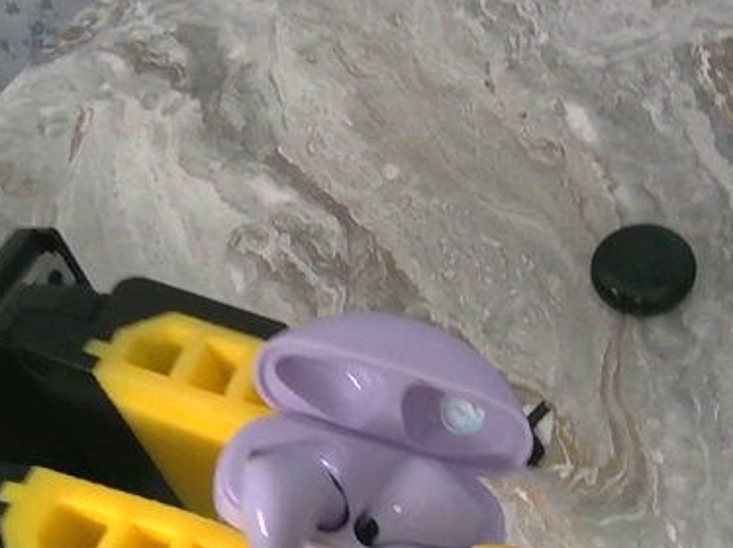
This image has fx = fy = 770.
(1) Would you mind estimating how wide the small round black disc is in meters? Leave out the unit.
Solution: 0.049
